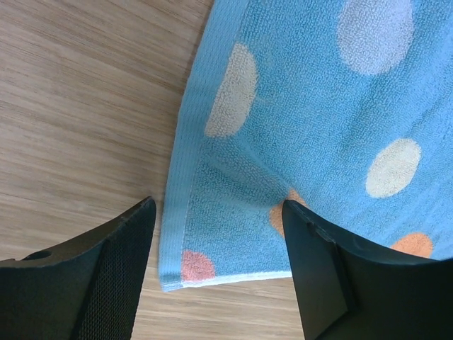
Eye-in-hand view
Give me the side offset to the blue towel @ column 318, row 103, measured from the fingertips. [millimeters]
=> Right 55 mm
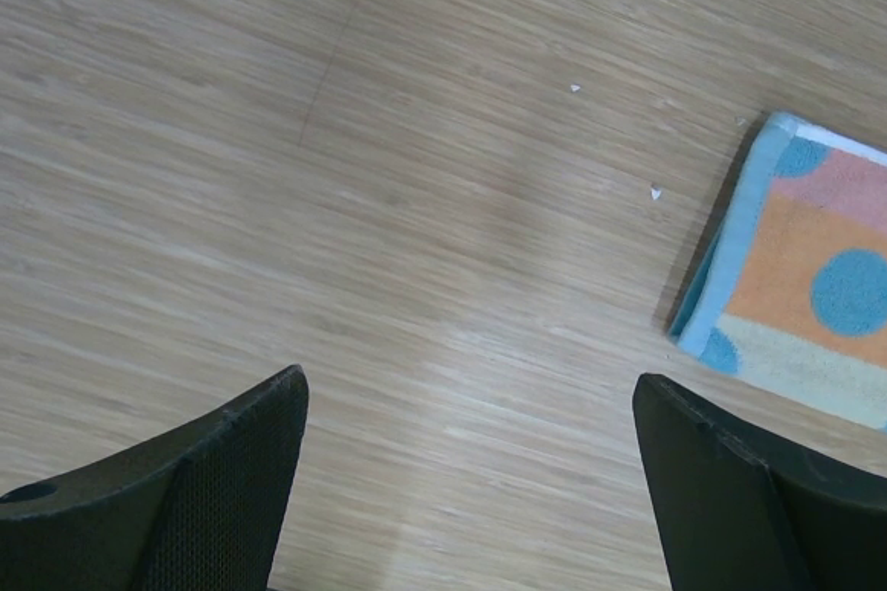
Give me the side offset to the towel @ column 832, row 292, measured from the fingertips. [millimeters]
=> Right 179 mm
